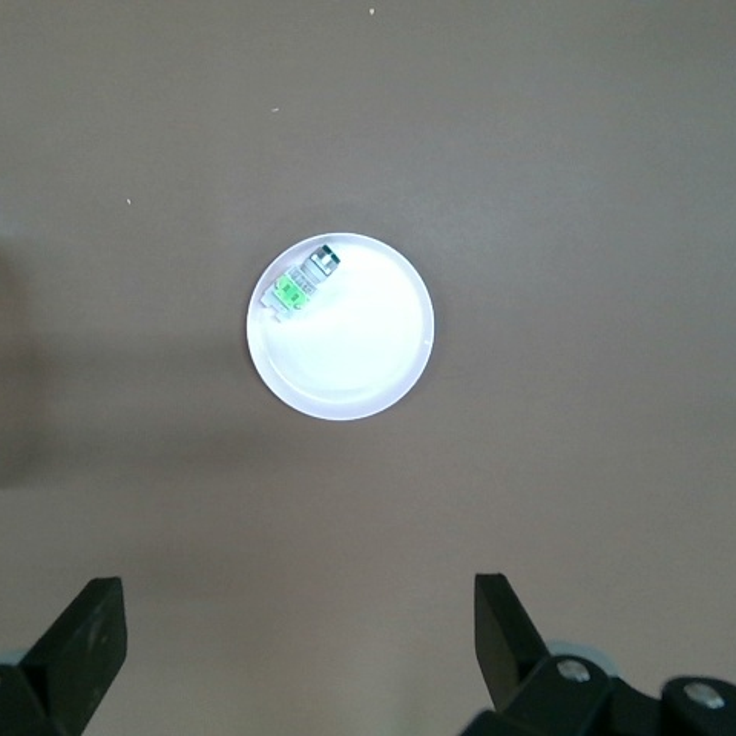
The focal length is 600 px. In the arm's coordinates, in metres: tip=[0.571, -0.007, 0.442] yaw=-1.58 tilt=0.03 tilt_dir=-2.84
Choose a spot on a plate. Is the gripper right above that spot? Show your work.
Plate: pixel (341, 361)
Going straight down, the gripper lands at: (321, 368)
Offset right in the image ≈ 0.020 m
Offset up in the image ≈ 0.006 m
Image right, in the arm's axes = (cos(yaw), sin(yaw)) = (cos(-1.58), sin(-1.58)) = (-0.009, -1.000)
Image up, in the arm's axes = (-sin(yaw), cos(yaw)) = (1.000, -0.009)
Move = offset right × image right + offset up × image up = 0.020 × (-0.009, -1.000) + 0.006 × (1.000, -0.009) = (0.006, -0.020) m
New position = tip + move = (0.571, -0.007) + (0.006, -0.020) = (0.577, -0.027) m
Length of the move = √(0.006² + (-0.020)²) = 0.021 m
Lined up (within 0.02 m)? 0.021 ≥ 0.02, so no
